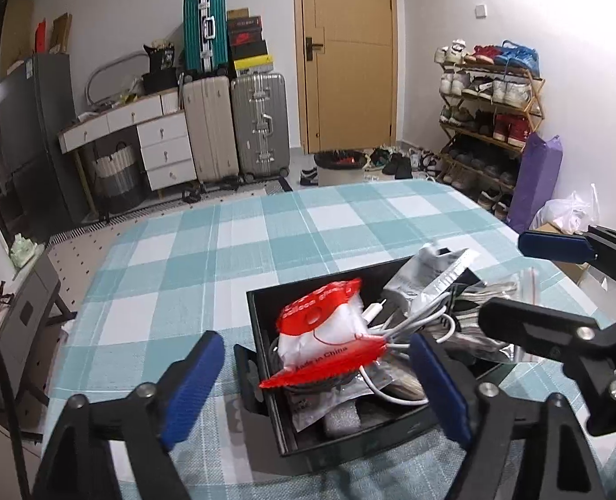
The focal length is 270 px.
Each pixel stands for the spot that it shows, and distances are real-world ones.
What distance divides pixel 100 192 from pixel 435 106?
267.9 cm

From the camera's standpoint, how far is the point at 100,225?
153.3cm

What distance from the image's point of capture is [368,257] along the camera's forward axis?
1.120 ft

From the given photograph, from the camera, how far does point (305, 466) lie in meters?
0.121

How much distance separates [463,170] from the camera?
5.179 ft

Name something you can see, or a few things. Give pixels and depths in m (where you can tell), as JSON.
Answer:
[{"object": "coiled white cable", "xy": [403, 324]}, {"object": "checked tablecloth", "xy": [230, 248], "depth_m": 0.373}, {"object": "black box", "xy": [274, 408], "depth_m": 0.120}, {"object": "shoe rack", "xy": [489, 111], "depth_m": 1.219}, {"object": "wooden door", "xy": [345, 53], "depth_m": 1.877}, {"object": "grey foil pouch", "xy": [431, 275], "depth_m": 0.170}]

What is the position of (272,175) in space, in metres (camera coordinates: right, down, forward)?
(-0.246, -0.521, 1.848)

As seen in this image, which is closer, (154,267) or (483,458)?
(483,458)

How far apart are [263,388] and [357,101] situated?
2521 mm

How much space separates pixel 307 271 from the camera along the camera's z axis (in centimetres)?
32.4

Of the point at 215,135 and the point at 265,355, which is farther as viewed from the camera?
the point at 215,135

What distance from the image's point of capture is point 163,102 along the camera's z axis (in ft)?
4.524

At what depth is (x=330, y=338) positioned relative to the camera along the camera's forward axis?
0.132 metres

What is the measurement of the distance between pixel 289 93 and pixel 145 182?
1.336 meters

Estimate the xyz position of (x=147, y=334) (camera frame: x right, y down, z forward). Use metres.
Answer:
(-0.173, 0.088, 0.247)

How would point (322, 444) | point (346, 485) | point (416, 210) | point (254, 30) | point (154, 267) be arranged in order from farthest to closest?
point (254, 30) → point (416, 210) → point (154, 267) → point (346, 485) → point (322, 444)

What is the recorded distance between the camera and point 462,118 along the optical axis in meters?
1.345

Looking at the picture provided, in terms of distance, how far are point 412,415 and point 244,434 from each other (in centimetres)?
12.7
